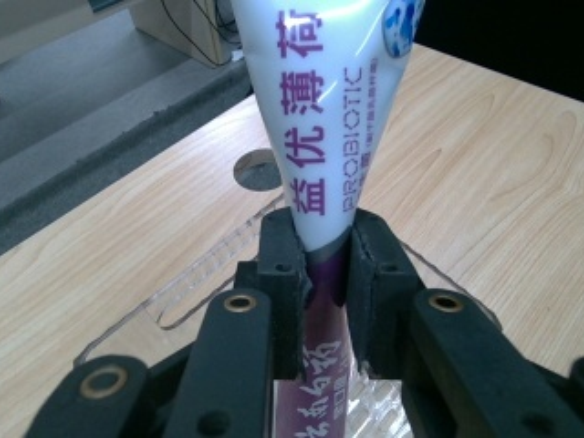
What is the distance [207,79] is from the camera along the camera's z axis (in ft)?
4.891

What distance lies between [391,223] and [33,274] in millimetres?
258

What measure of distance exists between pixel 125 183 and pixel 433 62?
0.328 m

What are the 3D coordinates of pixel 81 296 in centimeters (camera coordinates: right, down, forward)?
(-14.3, 5.3, 26.3)

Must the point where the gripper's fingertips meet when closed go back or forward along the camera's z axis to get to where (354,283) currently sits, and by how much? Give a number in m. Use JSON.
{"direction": "back", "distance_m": 0.024}

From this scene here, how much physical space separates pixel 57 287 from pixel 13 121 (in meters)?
1.455

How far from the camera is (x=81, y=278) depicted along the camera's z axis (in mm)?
272

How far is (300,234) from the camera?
0.306 feet

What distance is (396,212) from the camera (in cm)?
29.4

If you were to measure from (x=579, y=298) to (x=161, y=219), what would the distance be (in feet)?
0.937

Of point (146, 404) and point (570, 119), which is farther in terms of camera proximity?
point (570, 119)

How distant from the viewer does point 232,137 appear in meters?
0.355

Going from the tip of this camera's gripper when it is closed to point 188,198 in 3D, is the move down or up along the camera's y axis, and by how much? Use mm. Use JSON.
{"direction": "up", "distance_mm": 24}

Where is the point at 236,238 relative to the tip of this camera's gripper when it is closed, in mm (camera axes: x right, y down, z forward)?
(-27, 0, 33)

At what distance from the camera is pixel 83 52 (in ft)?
5.460

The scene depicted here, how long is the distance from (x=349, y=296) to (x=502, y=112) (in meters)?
0.338

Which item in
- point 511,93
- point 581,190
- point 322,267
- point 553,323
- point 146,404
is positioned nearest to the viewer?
point 146,404

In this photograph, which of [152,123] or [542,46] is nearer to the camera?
[542,46]

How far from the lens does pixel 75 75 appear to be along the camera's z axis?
5.092 ft

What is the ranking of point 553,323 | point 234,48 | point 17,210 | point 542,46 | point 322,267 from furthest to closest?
point 234,48
point 17,210
point 542,46
point 553,323
point 322,267

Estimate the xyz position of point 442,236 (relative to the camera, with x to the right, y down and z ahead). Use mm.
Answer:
(105, 12, 279)

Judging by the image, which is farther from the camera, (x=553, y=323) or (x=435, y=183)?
(x=435, y=183)

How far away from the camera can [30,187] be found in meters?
1.178

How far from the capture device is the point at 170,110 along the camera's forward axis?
1.384 m

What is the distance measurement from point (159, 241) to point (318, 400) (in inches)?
8.21

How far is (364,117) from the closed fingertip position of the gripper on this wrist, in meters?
0.046

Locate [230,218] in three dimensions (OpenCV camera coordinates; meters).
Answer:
(-0.046, -0.001, 0.298)
